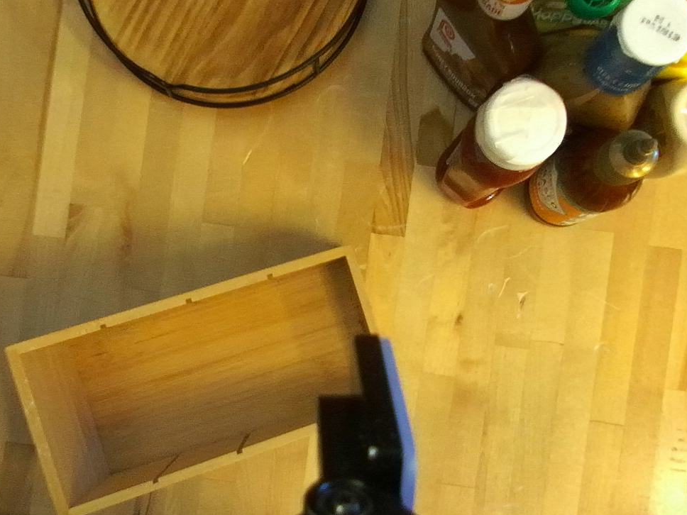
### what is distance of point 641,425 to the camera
The camera is 0.619 m from point 641,425.

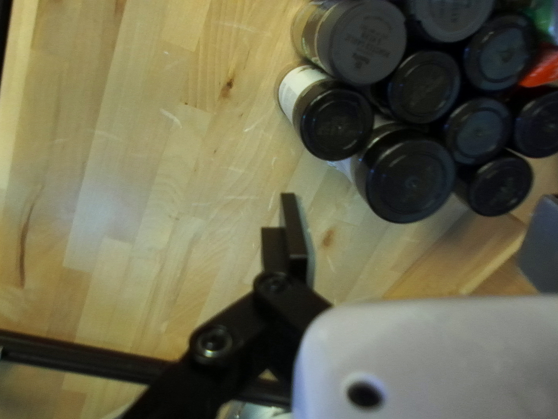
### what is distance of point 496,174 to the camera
The camera is 0.270 m from point 496,174.

